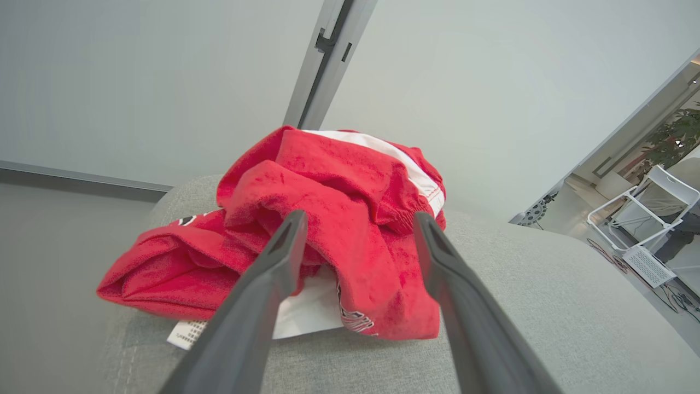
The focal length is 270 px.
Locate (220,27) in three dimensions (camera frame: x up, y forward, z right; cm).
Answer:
(27.6, 42.6, -21.0)

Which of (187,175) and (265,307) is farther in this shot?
(187,175)

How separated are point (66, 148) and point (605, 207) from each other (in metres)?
3.743

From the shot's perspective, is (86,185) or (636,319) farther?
(86,185)

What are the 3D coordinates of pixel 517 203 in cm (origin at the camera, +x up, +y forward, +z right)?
(-2.6, 100.3, 63.7)

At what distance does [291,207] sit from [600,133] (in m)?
1.119

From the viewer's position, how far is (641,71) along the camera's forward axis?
69.4cm

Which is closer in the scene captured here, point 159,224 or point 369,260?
point 369,260

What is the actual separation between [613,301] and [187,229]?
723 mm

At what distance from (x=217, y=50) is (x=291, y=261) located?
493mm

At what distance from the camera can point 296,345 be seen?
0.647 feet

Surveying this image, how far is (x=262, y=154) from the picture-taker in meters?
0.200

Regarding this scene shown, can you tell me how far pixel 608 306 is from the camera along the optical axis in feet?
1.556

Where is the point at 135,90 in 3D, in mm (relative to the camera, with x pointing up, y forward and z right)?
(185, 451, -373)

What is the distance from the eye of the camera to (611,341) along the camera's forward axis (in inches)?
15.00

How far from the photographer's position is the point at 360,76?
0.537 meters

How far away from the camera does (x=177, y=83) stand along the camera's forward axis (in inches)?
18.21

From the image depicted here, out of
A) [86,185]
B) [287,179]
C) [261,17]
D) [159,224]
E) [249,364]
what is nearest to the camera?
[249,364]

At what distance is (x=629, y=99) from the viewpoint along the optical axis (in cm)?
75.7

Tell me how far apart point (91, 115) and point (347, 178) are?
56.2 centimetres

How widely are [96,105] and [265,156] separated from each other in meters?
0.474

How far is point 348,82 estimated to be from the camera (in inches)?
21.29

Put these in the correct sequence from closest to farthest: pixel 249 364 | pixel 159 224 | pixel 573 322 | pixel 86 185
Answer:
pixel 249 364
pixel 159 224
pixel 573 322
pixel 86 185
